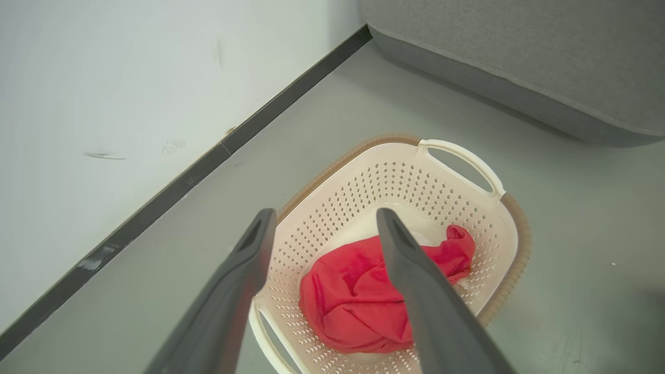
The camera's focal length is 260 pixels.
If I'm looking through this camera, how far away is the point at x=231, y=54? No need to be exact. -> Looks like 44 cm.
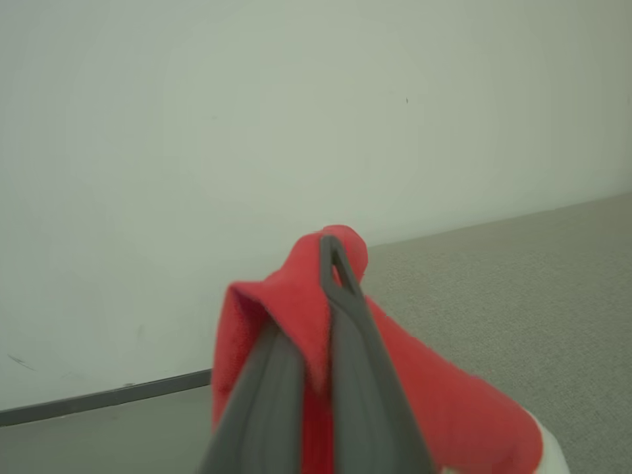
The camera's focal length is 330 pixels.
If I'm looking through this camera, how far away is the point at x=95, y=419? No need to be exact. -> Looks like 68 cm.
